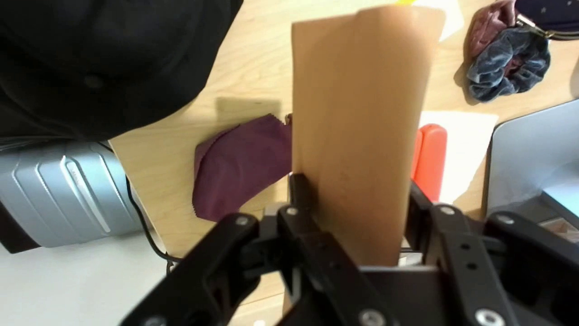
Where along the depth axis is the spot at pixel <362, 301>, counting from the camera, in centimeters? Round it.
Approx. 7 centimeters.

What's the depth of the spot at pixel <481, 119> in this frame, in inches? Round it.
Approx. 17 inches.

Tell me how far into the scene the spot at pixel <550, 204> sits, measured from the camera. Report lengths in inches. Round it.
Approx. 20 inches.

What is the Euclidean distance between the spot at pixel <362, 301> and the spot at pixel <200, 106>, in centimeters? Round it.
Approx. 31 centimeters.

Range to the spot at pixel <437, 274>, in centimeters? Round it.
Approx. 10 centimeters.

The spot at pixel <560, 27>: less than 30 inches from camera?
Yes.

